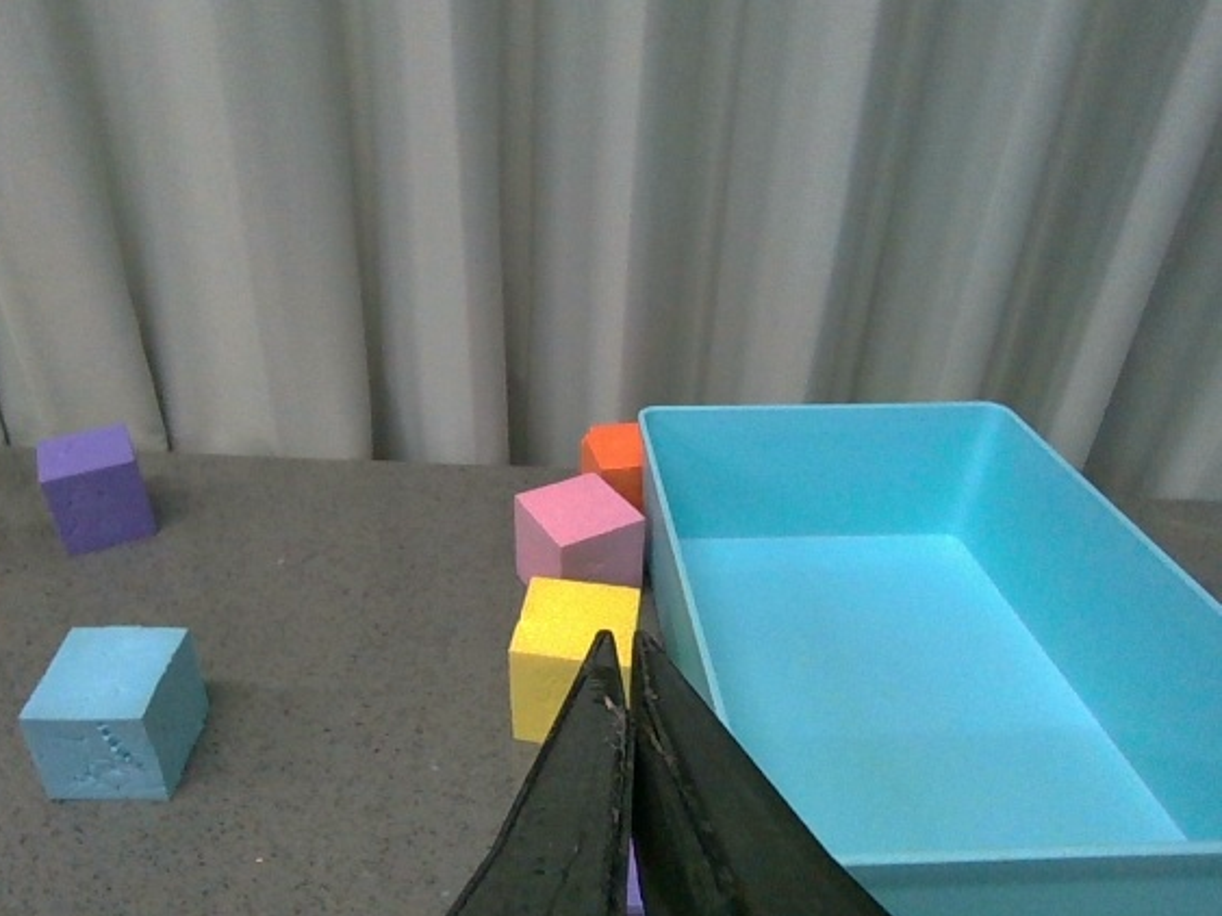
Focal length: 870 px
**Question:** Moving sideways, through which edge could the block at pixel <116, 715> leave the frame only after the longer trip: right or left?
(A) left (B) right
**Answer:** B

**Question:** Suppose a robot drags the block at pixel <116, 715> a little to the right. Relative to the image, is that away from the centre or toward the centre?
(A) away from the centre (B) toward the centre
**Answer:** B

